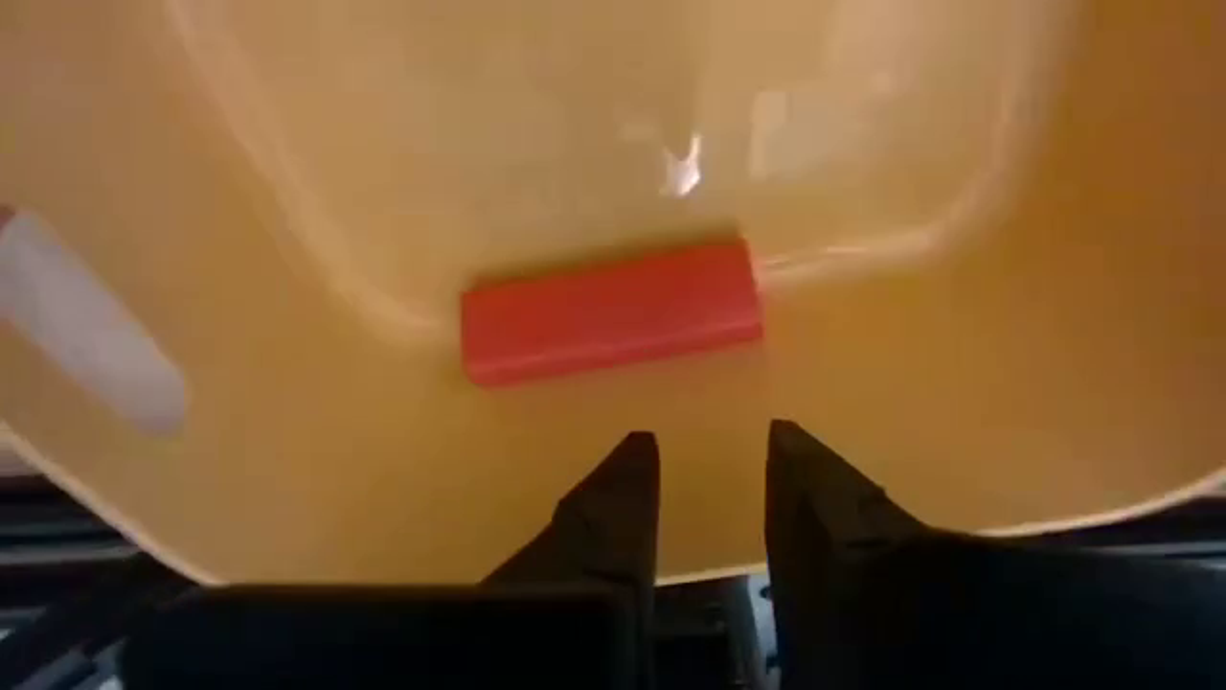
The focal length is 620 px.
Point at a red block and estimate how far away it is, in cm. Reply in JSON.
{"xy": [612, 313], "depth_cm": 15.7}
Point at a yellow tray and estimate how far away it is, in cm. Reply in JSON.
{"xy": [960, 384], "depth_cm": 14.8}
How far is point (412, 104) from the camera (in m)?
0.138
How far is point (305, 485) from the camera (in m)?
0.143
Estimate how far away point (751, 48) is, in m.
0.134
